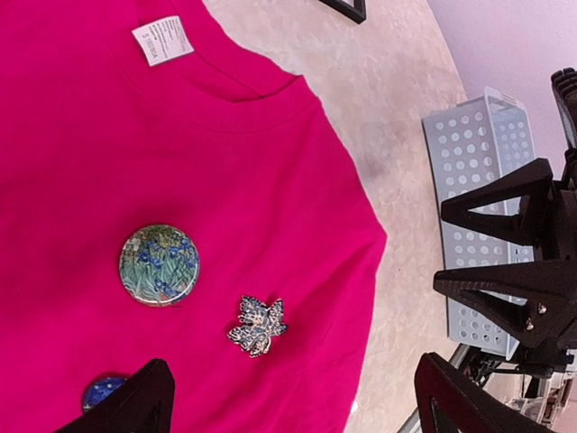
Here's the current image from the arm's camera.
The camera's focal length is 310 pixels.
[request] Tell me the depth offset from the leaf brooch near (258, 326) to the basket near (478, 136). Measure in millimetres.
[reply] 75 millimetres.
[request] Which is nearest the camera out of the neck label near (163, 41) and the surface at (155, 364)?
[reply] The surface at (155, 364).
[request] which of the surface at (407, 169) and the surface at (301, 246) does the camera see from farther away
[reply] The surface at (407, 169).
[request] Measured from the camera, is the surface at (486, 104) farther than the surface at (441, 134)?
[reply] No.
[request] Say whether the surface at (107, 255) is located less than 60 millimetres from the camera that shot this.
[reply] No.
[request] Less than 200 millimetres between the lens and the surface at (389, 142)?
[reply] No.
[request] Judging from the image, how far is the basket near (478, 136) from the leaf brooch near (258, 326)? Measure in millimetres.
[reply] 260 millimetres.
